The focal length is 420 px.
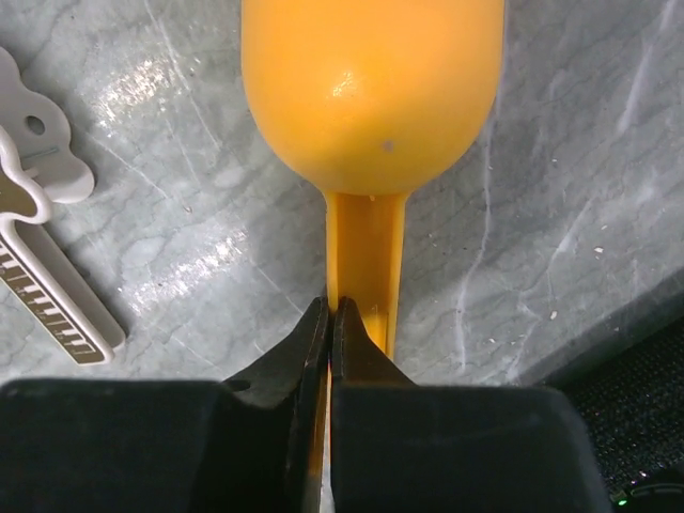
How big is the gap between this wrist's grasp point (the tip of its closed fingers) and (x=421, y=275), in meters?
0.03

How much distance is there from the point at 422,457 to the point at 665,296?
17.9cm

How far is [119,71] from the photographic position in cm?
11.5

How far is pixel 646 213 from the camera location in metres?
0.15

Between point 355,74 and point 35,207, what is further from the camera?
point 35,207

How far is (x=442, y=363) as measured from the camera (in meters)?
0.17

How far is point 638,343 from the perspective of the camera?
160 mm

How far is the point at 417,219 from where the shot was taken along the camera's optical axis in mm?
141

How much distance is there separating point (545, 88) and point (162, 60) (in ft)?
0.36

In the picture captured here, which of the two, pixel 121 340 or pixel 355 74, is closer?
pixel 355 74

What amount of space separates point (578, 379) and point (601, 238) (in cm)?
6.0

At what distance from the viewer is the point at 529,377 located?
0.18 m

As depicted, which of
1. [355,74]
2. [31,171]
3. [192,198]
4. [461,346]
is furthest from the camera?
[461,346]

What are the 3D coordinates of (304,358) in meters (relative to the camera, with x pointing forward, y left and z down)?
(0.090, 0.010, 0.022)

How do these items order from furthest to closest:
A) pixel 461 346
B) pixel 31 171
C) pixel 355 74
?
pixel 461 346, pixel 31 171, pixel 355 74

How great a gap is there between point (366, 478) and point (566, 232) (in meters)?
0.14

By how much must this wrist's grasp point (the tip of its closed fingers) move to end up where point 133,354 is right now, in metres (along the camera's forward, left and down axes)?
(0.007, 0.076, 0.019)

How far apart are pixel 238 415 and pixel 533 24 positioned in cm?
12.9

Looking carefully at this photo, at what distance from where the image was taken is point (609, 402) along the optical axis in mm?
156

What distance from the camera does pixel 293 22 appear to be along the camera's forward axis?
0.07 meters

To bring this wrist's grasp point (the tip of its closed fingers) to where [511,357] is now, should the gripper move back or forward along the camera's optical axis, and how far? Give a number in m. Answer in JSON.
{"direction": "forward", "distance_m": 0.022}

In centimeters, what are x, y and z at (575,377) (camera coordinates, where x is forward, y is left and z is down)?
(17.5, -9.5, 5.2)

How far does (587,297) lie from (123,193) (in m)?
0.17

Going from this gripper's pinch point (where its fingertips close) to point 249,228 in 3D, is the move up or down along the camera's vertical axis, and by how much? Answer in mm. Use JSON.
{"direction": "up", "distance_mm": 27}

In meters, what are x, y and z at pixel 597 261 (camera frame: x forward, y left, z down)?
(0.154, -0.092, 0.003)

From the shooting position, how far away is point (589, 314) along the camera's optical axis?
0.17 metres

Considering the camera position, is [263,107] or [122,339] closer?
[263,107]
